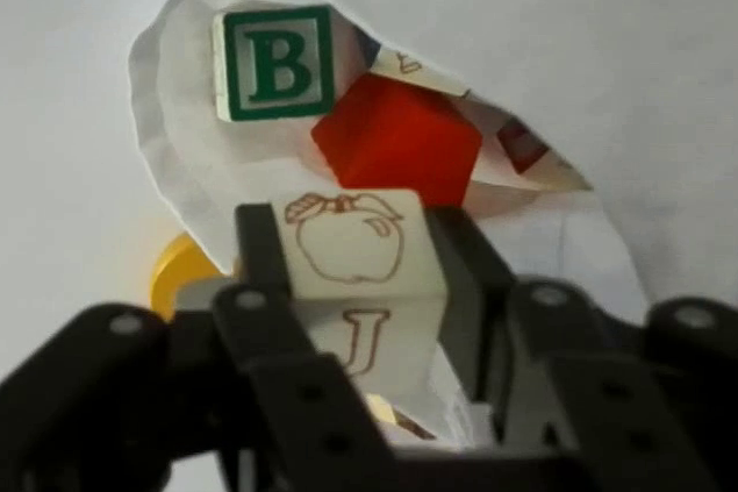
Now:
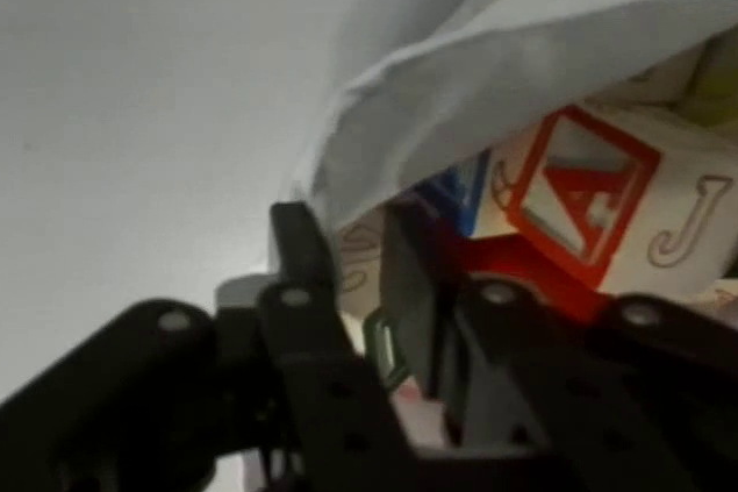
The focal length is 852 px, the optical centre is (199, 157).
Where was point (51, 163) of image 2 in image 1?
out of view
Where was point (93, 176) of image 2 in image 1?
out of view
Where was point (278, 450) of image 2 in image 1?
on the gripper
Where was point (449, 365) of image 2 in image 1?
on the gripper
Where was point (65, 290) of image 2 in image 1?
out of view
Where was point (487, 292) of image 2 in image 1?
on the gripper
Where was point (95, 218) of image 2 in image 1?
out of view
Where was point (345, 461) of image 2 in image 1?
on the gripper
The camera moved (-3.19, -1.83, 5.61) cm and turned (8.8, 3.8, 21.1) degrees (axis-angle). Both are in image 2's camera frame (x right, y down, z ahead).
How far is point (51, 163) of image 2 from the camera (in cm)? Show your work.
In image 1: out of view, so can't triangulate
Depth by eye ≈ 17.0 cm
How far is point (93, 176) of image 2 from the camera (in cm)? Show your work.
In image 1: out of view, so can't triangulate
Depth by eye ≈ 17.5 cm
